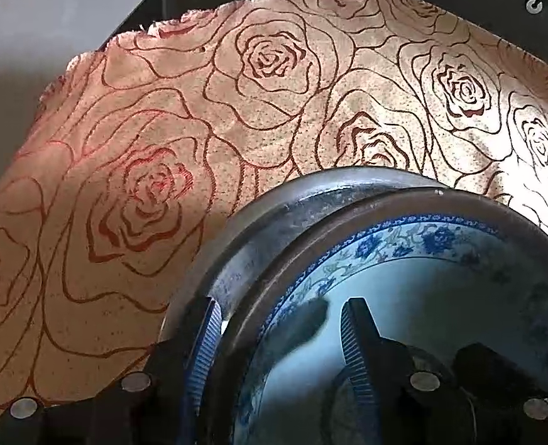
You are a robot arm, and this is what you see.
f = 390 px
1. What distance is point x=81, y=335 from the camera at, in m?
0.179 meters
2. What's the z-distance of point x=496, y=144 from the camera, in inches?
11.1 inches
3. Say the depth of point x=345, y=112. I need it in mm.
266 millimeters
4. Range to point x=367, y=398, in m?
0.080 meters
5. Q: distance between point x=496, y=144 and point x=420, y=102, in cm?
7.5 centimeters
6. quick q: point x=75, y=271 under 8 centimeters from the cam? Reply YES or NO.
NO
